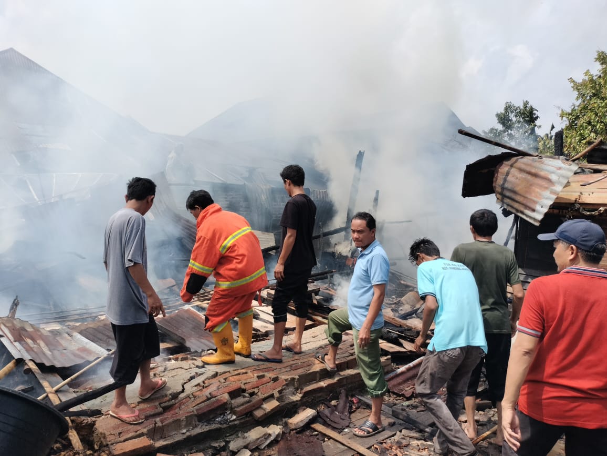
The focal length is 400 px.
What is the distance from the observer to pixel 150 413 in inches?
123

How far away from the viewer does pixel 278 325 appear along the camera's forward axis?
13.7 feet

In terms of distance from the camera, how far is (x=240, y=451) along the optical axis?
3.15 m

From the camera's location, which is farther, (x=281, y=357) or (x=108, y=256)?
(x=281, y=357)

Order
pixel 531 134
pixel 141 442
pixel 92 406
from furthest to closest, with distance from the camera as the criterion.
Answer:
1. pixel 531 134
2. pixel 92 406
3. pixel 141 442

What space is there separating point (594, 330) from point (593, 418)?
1.46ft

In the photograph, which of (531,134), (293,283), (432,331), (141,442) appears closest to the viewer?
(141,442)

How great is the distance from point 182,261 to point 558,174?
8741 millimetres

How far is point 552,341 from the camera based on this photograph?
2.06m

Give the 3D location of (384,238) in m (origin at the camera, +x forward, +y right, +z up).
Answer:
(16.58, 3.36, -0.44)

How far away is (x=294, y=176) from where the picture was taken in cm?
414

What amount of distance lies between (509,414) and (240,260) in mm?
2505

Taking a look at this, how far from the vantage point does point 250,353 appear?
4.29 metres

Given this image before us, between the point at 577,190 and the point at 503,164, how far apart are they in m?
1.22

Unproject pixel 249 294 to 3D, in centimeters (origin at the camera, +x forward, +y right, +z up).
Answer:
(402, -55, -67)

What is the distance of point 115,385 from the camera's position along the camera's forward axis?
9.84 feet

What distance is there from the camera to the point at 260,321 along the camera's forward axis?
641 cm

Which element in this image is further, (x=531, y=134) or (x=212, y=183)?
(x=531, y=134)

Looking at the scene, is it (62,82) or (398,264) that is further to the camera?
(398,264)

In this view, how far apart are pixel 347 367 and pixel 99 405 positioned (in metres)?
2.43

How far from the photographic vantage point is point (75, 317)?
23.5 feet

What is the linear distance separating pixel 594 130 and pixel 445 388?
34.4ft

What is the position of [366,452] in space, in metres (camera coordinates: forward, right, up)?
(3.29, 0.52, -1.85)
